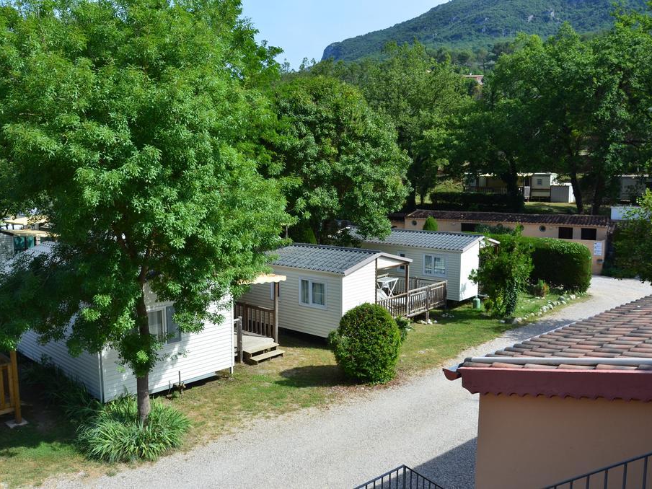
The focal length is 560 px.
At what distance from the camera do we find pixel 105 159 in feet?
28.5

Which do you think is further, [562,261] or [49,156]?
[562,261]

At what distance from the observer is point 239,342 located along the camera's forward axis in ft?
52.4

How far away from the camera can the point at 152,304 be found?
42.6 feet

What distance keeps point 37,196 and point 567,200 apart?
5046 centimetres

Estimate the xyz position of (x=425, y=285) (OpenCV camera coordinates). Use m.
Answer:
(4.08, 1.71, 23.08)

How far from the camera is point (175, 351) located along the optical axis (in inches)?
534

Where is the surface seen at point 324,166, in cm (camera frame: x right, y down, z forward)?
(-5, -339, 2434)

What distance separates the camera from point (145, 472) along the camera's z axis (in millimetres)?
10166

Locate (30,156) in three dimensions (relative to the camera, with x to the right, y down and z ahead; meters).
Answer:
(-4.60, -1.36, 8.54)

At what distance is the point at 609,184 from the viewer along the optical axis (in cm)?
3918

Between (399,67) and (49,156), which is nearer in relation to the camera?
(49,156)

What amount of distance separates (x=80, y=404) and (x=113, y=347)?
2458mm

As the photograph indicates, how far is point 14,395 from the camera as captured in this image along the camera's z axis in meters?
11.6

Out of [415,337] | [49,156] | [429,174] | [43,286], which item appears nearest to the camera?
[49,156]

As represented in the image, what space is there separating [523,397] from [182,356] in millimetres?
9348

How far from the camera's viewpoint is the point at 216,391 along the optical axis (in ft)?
45.8

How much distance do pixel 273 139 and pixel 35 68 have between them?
15.9 meters

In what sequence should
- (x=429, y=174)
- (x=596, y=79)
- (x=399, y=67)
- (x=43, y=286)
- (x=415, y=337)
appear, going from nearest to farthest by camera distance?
1. (x=43, y=286)
2. (x=415, y=337)
3. (x=596, y=79)
4. (x=429, y=174)
5. (x=399, y=67)

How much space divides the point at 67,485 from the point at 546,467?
7.94 meters

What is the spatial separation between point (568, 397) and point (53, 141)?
25.1ft

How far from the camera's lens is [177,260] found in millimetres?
9935
